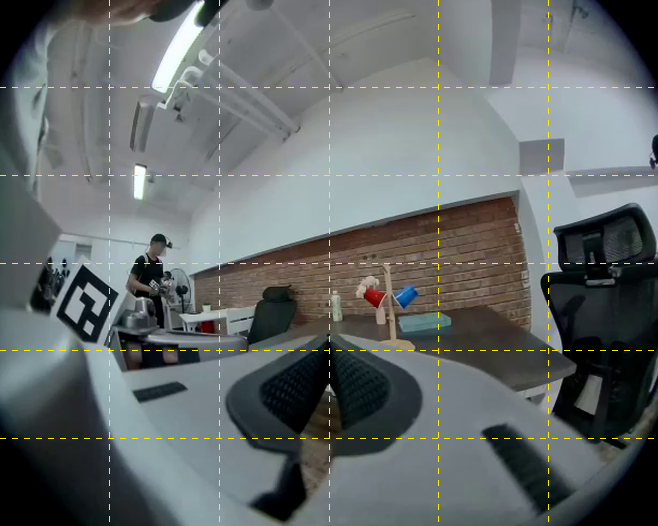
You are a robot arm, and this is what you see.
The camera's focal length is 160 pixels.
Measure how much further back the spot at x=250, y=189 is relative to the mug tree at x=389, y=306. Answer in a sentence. Taking the mug tree at x=389, y=306 as the reference, the spot at x=250, y=189 is farther away by 54.6 in.
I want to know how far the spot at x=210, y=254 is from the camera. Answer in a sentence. Relative to the camera, the spot at x=210, y=254 sits at a depth of 103.0 in.
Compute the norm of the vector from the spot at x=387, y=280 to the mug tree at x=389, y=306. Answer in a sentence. The spot at x=387, y=280 and the mug tree at x=389, y=306 sit about 4.1 in from each other.
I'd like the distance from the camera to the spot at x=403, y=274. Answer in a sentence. The camera sees the spot at x=403, y=274 at a depth of 42.6 in.
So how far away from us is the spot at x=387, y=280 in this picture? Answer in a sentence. From the viewpoint of this photo, the spot at x=387, y=280 is 23.7 in away.
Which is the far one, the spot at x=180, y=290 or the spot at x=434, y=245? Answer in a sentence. Comparing the spot at x=434, y=245 and the spot at x=180, y=290, the more distant object is the spot at x=180, y=290.
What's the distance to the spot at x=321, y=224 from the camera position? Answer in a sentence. Measured from the camera, the spot at x=321, y=224 is 51.5 in away.
